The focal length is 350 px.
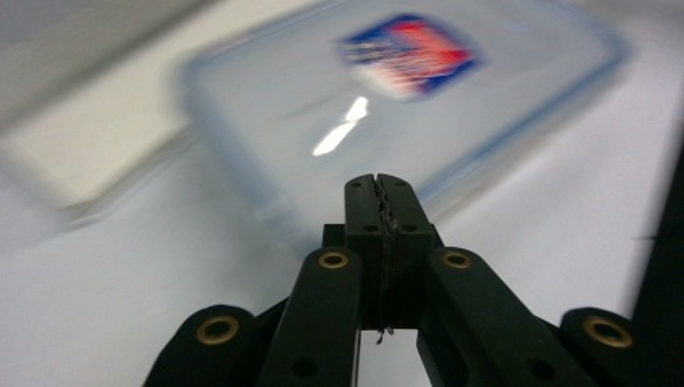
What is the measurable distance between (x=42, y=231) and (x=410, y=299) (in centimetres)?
20.1

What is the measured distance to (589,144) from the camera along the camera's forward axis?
0.218 m

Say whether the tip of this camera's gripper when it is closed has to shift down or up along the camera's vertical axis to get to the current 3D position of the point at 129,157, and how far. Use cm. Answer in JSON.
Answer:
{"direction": "up", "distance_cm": 2.8}

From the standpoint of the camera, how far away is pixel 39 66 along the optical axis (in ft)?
0.758

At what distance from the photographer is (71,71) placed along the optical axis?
0.229m

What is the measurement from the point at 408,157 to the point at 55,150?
202mm

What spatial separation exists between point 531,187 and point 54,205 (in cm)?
26.0

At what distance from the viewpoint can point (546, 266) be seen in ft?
0.579

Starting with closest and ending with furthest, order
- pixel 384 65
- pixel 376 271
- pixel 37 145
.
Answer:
pixel 376 271 < pixel 37 145 < pixel 384 65

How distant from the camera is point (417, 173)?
20.6 centimetres

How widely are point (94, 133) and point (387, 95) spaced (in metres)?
0.182

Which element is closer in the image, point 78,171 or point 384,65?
point 78,171

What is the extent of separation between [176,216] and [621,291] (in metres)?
0.231

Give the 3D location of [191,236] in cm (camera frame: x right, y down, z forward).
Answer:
(-8.0, 2.2, 18.4)

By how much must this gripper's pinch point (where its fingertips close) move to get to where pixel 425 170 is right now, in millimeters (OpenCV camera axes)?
(39, -22, 94)

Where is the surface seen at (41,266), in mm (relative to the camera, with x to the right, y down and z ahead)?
(-151, 37, 174)

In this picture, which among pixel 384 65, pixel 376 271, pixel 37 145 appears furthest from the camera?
pixel 384 65

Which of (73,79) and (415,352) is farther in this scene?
(73,79)

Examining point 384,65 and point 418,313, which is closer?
point 418,313

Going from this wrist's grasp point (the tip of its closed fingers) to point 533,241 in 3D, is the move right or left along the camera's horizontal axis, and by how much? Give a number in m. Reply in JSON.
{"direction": "right", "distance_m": 0.091}

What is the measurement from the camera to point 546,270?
17.5 cm

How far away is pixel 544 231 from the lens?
187 millimetres

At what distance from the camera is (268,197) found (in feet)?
0.644

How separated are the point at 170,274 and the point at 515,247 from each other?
17.6cm

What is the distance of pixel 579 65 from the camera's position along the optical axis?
0.257 meters

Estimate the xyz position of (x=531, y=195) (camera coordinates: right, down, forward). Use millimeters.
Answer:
(108, 1, 199)

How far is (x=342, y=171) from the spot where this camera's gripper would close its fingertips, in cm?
9.6
